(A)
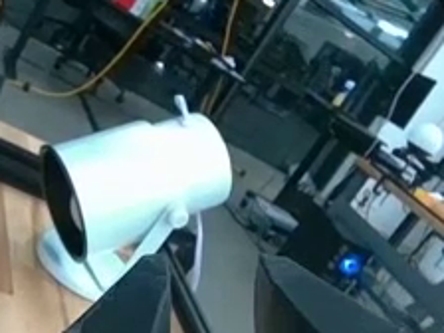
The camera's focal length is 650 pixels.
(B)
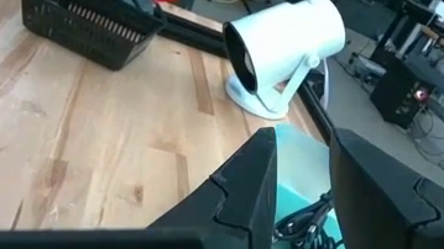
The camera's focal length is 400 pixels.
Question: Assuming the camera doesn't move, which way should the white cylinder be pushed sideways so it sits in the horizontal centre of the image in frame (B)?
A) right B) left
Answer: B) left

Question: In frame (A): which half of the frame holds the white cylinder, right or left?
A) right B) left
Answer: B) left

